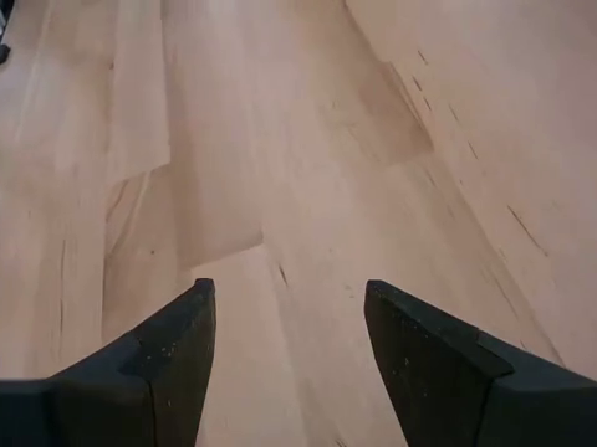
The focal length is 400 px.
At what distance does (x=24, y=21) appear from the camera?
0.422 meters

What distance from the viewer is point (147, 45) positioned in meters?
0.325

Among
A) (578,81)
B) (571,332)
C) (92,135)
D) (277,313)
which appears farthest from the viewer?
(92,135)

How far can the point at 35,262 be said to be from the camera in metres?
0.231

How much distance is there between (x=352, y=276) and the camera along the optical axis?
0.593 feet

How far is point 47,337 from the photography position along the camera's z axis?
0.202 metres

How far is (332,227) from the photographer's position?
195 mm

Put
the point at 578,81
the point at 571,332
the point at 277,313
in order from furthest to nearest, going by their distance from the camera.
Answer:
1. the point at 578,81
2. the point at 277,313
3. the point at 571,332

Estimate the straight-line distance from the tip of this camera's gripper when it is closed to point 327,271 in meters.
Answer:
0.076

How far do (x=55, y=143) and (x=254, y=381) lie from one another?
24.1 cm

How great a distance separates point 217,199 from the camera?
0.221 m

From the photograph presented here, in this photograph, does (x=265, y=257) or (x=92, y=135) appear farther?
(x=92, y=135)

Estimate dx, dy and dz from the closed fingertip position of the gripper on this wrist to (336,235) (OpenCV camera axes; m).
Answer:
(0.018, -0.013, 0.083)

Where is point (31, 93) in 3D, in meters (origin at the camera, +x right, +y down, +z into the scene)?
(-0.237, -0.116, 0.336)

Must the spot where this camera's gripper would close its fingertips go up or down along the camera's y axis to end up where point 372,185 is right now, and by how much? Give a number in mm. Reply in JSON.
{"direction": "up", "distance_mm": 37}

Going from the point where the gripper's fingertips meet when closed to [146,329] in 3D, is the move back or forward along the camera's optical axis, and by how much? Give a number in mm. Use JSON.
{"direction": "back", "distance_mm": 37}

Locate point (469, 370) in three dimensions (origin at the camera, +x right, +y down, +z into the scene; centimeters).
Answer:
(2.7, 2.3, 6.6)

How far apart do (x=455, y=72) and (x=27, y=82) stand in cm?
35.8

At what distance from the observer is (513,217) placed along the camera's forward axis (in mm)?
178

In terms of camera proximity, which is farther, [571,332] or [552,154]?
[552,154]

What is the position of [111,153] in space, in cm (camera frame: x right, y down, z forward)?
(-12.8, -4.8, 26.5)

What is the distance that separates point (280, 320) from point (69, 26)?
1.267 feet

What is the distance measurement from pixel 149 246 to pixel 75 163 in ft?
0.352

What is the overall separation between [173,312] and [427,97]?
0.189 meters

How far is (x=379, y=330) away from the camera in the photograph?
0.324ft

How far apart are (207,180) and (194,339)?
16.2cm
